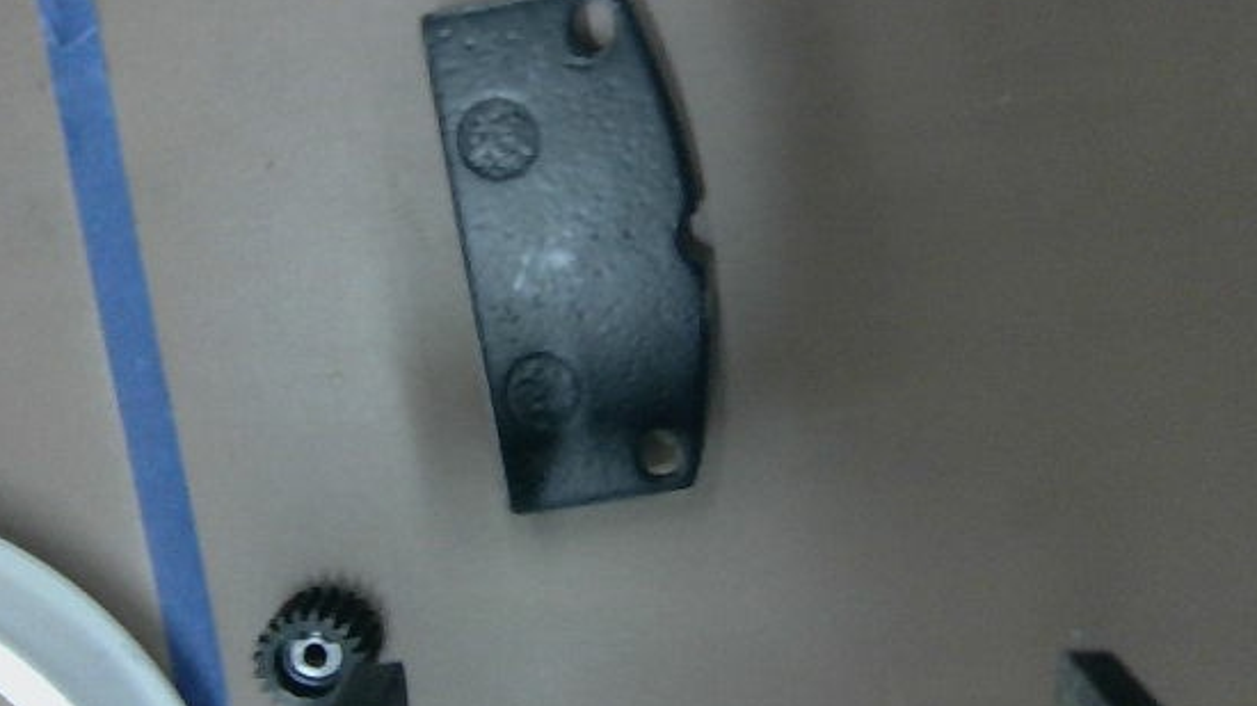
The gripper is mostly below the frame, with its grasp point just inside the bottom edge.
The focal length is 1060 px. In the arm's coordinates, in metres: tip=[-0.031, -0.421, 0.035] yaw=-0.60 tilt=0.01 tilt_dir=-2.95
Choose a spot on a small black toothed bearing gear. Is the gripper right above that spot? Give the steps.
Small black toothed bearing gear: at (323, 634)
Going straight down, the gripper lands at: (710, 573)
Gap right in the image ~ -0.074 m
Gap up in the image ~ -0.009 m
Image right, in the arm's axes = (cos(yaw), sin(yaw)) = (cos(-0.60), sin(-0.60)) = (0.825, -0.565)
Image up, in the arm's axes = (-sin(yaw), cos(yaw)) = (0.565, 0.825)
Move = gap right * image right + gap up * image up = -0.074 * (0.825, -0.565) + (-0.009) * (0.565, 0.825) = (-0.066, 0.034) m
Goal = tip + move = (-0.031, -0.421) + (-0.066, 0.034) = (-0.097, -0.387) m
Length of the move = sqrt((-0.066)**2 + 0.034**2) = 0.074 m
Lined up (within 0.02 m)? 0.074 >= 0.02, so no
